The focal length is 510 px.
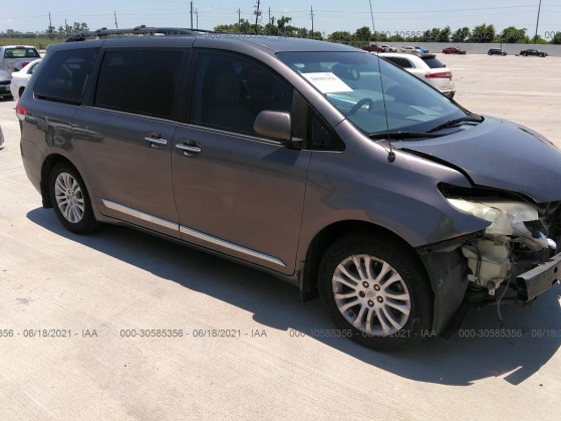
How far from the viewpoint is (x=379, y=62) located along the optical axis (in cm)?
430

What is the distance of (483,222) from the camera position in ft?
8.95

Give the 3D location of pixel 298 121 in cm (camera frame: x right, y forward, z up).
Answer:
(11, 324, 56)

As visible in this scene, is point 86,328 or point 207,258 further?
point 207,258

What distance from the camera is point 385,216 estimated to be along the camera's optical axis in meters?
2.89

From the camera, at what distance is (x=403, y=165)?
291 centimetres

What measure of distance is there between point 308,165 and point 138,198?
1.72 metres

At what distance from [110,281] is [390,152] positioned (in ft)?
8.21

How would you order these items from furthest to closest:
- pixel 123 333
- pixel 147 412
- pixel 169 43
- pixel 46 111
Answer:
pixel 46 111
pixel 169 43
pixel 123 333
pixel 147 412

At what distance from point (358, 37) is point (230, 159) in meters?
2.28

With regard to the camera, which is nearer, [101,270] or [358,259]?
[358,259]

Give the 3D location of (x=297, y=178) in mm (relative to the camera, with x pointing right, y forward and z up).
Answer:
(108, 3244, 203)

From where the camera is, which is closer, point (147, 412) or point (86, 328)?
point (147, 412)

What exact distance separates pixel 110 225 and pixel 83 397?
2.81 meters

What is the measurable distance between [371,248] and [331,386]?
32.1 inches

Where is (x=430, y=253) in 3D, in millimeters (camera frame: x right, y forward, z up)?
(817, 2800, -236)

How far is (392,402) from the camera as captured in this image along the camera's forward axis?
2766mm

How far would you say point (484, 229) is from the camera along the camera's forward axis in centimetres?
276

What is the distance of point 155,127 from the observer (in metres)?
3.98

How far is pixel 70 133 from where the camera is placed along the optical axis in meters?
4.69

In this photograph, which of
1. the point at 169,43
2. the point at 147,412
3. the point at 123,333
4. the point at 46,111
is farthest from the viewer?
the point at 46,111

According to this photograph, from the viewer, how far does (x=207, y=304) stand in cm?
379

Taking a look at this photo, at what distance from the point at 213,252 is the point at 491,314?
81.3 inches
